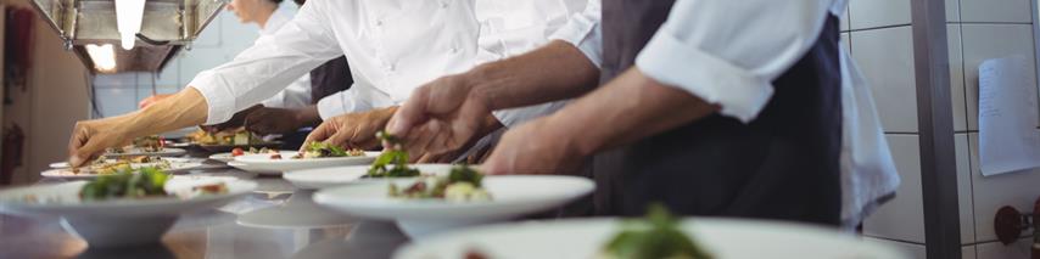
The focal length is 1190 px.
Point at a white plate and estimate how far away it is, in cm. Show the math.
Location: (458, 212)
Edge pixels: (317, 202), (594, 187)
Size in the image = √((594 − 317)² + (202 − 187)²) = 277 px
True size ≈ 28.0 cm
Distance from the camera = focal length × true size / size in the image = 1190 × 28.0 / 277 = 120.3 cm
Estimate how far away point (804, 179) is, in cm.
147.2
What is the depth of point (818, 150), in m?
1.48
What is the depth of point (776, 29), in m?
1.37
